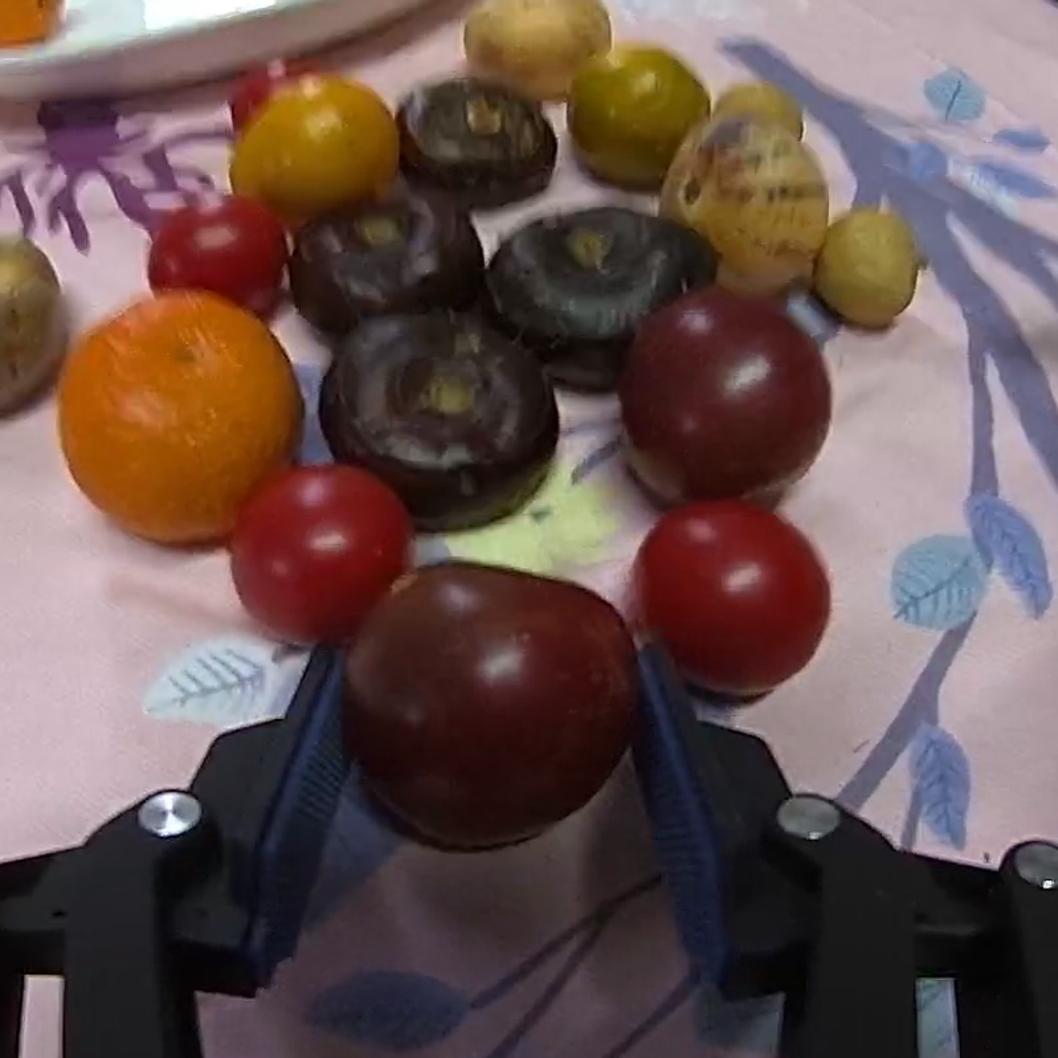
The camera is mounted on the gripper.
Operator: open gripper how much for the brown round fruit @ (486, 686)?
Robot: 3.8 cm
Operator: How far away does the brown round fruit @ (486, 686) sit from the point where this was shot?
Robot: 9.4 cm
